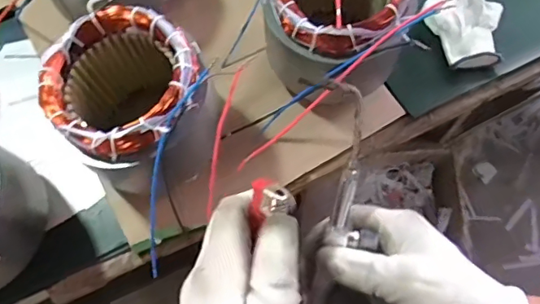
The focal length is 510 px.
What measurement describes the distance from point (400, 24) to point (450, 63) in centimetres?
18.4

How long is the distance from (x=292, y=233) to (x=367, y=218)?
0.078 m

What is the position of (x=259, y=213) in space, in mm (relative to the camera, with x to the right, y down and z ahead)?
(-5, 32, 272)

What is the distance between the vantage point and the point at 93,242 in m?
0.589

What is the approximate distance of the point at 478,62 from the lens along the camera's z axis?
626 millimetres

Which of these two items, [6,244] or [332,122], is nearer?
[6,244]

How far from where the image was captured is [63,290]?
56.7 centimetres

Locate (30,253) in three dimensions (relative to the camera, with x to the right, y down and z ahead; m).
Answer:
(-0.258, 0.109, 0.573)

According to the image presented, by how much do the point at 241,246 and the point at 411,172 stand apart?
3.423 ft

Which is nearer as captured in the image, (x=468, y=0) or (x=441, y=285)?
(x=441, y=285)

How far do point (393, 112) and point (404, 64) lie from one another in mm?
59

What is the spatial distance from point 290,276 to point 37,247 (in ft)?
1.384

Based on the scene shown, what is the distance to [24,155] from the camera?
0.617m

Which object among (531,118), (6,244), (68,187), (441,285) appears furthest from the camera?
(531,118)

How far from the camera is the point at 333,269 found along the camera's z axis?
298 millimetres

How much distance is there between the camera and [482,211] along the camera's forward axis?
144.3 cm

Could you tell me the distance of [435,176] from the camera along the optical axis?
1.207 metres

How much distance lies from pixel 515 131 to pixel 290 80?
3.875 feet

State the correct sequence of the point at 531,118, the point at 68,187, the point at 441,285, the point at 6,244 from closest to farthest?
1. the point at 441,285
2. the point at 6,244
3. the point at 68,187
4. the point at 531,118

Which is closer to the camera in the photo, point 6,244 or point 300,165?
point 6,244

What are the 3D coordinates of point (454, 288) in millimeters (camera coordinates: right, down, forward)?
(99, 72, 279)

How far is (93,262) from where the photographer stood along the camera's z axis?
23.21 inches

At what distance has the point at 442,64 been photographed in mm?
631
